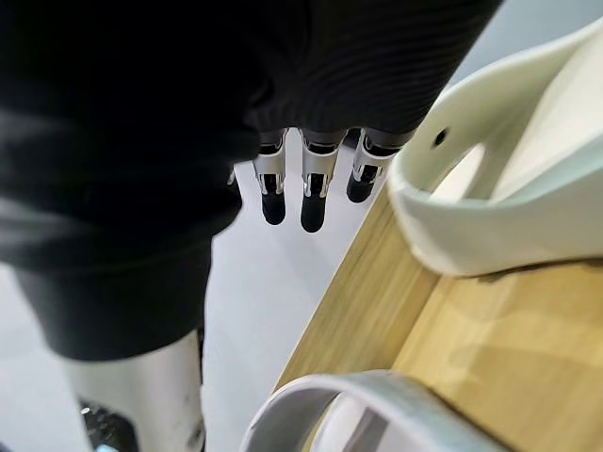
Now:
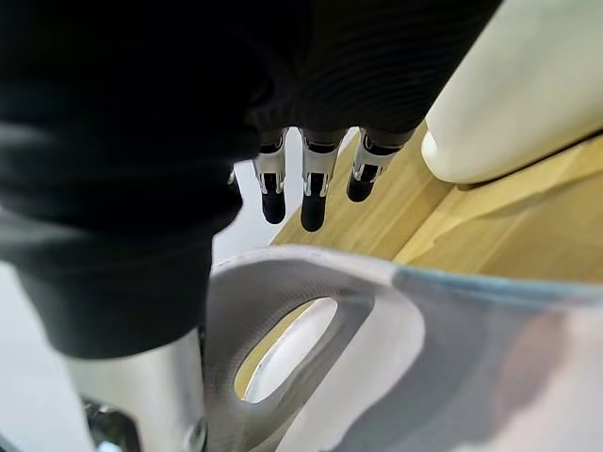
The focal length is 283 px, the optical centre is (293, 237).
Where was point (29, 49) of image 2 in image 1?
on the gripper
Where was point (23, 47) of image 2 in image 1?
on the gripper
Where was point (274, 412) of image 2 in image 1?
out of view
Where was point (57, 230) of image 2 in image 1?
on the gripper
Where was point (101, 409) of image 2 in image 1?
on the gripper
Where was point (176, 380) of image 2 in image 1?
on the gripper
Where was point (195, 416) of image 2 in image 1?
on the gripper
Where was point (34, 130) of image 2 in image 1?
on the gripper
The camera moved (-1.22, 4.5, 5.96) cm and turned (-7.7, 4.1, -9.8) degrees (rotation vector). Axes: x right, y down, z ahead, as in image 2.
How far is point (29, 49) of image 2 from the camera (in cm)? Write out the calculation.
In image 1: it moves with the camera, so can't triangulate
Depth ≈ 3.1 cm
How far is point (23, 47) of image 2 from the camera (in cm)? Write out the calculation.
In image 1: it moves with the camera, so can't triangulate
Depth ≈ 3.1 cm
